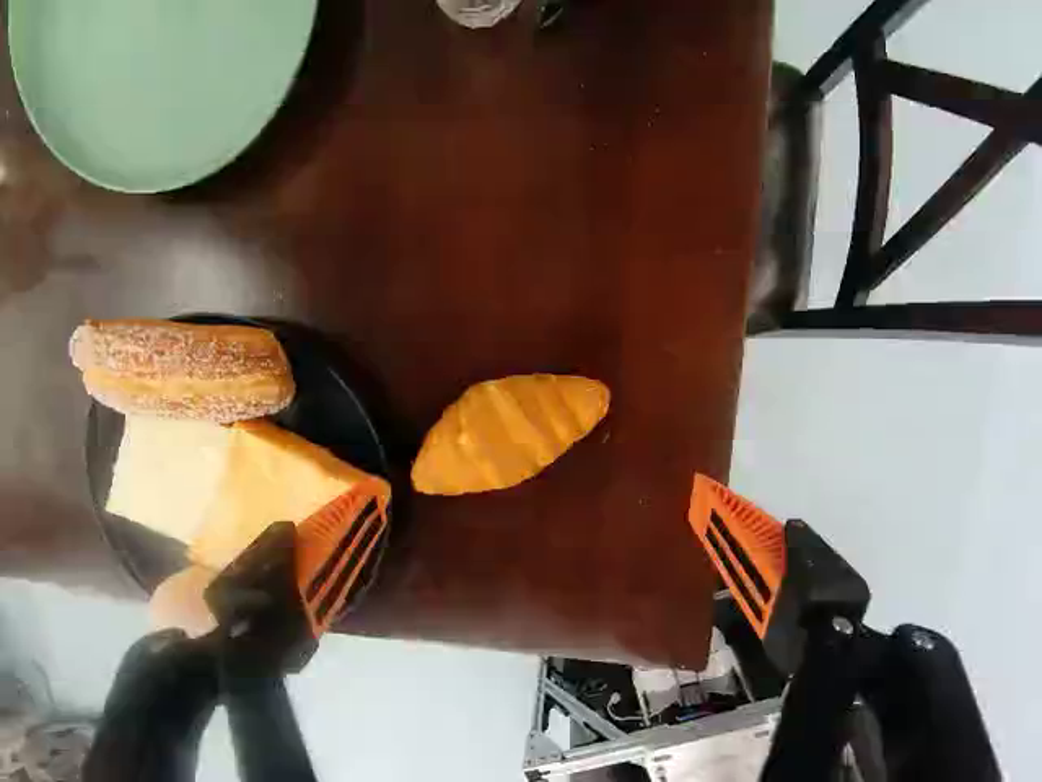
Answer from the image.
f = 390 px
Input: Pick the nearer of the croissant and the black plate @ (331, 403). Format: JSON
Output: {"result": "croissant"}
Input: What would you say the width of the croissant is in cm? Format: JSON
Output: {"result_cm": 6.7}
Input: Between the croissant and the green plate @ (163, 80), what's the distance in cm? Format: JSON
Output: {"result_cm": 34.4}
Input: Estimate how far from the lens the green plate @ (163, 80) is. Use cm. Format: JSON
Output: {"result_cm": 25.6}
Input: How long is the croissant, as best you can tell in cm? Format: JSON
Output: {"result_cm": 11.4}
